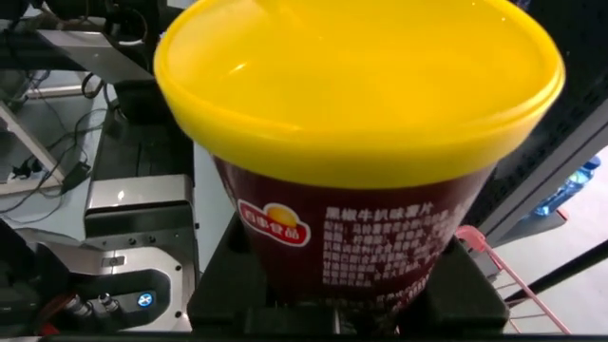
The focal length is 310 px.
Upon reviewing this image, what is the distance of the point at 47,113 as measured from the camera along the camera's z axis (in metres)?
1.598

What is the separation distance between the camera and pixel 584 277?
1.321 m

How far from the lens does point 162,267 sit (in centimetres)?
35.7

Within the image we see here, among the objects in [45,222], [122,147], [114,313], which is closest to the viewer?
[114,313]

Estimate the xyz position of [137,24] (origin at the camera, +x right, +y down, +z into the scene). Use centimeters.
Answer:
(-20.4, -18.1, 38.4)

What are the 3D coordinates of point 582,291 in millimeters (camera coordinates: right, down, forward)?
(1163, 501, 1287)

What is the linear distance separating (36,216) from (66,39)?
1274 mm

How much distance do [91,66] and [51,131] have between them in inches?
58.16

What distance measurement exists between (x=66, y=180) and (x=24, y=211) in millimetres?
192

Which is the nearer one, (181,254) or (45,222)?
(181,254)

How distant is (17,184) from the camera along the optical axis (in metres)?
1.334

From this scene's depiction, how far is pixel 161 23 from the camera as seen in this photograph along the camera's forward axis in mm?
398

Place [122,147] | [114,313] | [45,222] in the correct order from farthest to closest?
[45,222], [122,147], [114,313]

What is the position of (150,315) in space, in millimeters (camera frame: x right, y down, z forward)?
(-168, 161, 344)

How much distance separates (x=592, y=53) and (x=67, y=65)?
26.12 inches

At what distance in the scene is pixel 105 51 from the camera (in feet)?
1.270

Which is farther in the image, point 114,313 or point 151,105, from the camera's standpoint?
point 151,105

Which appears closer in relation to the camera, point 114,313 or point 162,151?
point 114,313

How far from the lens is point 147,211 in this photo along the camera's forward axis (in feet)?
1.315

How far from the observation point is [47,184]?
1.351 m

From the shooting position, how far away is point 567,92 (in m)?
0.410

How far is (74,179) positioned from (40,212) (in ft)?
0.588

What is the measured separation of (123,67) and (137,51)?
33 millimetres
